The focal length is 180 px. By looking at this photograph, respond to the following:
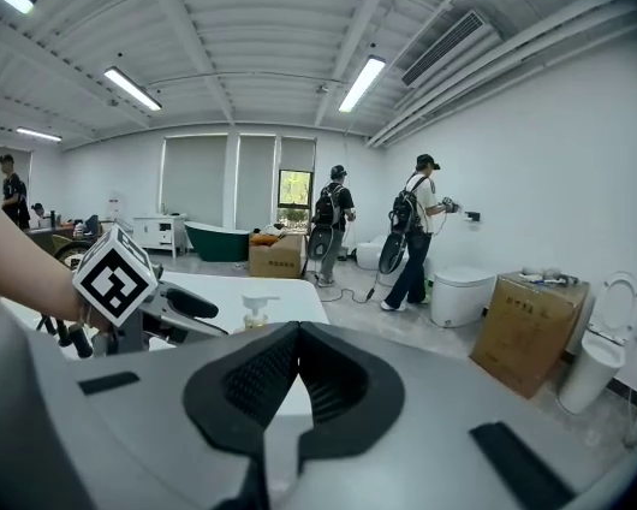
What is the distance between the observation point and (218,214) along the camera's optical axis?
3.220m

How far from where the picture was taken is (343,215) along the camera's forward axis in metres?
2.168

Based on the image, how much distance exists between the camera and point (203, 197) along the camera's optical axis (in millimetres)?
3070

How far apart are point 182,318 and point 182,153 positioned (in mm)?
4201

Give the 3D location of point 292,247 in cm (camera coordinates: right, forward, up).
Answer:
(-33.4, 232.7, 10.0)

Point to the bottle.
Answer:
(255, 306)

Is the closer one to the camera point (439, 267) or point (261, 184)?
point (439, 267)

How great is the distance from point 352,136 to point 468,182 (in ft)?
7.902

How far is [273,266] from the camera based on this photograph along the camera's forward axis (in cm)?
239.7

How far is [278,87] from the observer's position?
1.951 metres

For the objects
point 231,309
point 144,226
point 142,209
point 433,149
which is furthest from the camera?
point 142,209

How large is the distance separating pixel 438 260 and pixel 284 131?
345.3 cm

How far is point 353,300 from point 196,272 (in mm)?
2189

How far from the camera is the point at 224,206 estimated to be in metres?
3.186

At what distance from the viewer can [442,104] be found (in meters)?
1.677

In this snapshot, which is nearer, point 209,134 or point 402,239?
point 402,239

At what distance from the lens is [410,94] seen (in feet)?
5.876

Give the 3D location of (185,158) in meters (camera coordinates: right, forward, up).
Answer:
(-2.654, 2.783, 1.905)
